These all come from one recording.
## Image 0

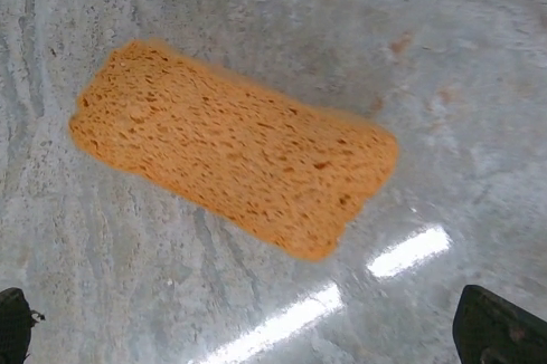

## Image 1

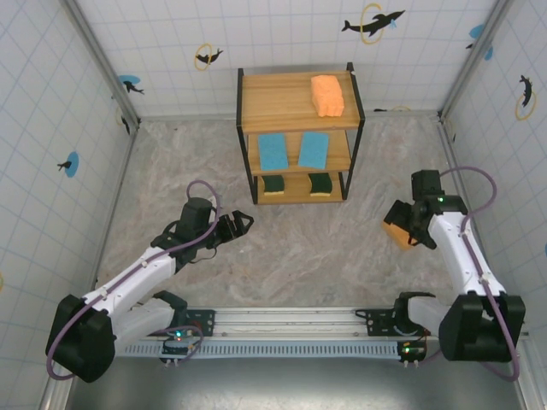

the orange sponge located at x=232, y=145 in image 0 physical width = 0.047 metres
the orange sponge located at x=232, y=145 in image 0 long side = 0.106 metres
